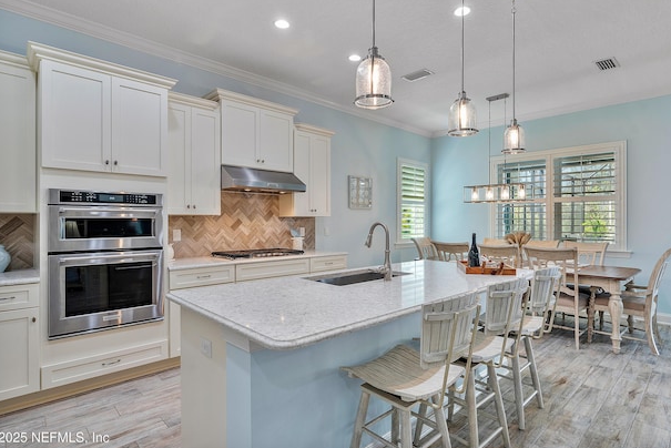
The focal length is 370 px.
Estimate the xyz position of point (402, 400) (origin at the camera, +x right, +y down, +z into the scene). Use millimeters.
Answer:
(288, 763, 1590)

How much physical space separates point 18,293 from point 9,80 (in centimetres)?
152

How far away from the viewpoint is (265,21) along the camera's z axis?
309 cm

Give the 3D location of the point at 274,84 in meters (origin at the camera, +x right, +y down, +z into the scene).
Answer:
(-0.73, -1.67, 4.43)

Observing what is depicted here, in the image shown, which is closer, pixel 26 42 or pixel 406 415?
pixel 406 415

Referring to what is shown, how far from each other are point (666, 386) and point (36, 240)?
5.12 meters

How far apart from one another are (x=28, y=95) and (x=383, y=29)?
2.81 m

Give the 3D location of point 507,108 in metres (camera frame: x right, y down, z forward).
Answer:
(2.51, -1.69, 5.33)

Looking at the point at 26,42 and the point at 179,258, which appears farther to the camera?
the point at 179,258

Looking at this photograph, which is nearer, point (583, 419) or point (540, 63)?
point (583, 419)

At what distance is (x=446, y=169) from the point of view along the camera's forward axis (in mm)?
6677

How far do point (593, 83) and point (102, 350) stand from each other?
18.9ft

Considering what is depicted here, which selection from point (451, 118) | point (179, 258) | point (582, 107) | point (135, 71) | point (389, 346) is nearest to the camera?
point (389, 346)

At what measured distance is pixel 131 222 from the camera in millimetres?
3021

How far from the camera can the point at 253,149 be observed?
3.93 meters

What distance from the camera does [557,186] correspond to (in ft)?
17.7

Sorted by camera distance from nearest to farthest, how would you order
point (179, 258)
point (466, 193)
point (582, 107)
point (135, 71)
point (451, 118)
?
point (451, 118), point (135, 71), point (179, 258), point (582, 107), point (466, 193)

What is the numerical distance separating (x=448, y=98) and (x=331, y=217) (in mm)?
2264

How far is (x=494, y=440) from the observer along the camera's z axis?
2215 mm

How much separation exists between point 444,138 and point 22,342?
631 cm

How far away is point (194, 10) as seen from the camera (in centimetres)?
293

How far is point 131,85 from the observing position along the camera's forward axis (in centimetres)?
302

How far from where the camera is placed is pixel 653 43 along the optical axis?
3.37 m
